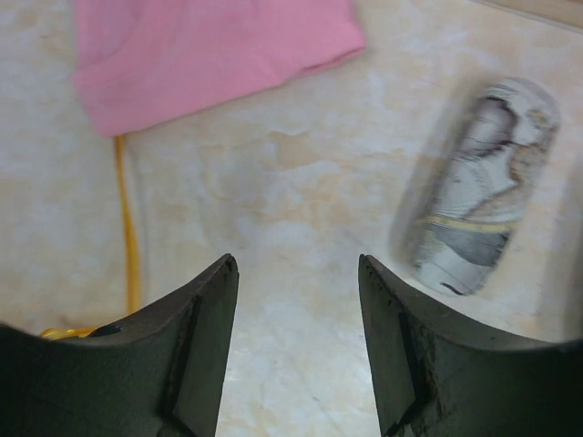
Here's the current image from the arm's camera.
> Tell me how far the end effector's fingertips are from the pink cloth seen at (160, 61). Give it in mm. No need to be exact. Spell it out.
one hundred seventy-six millimetres
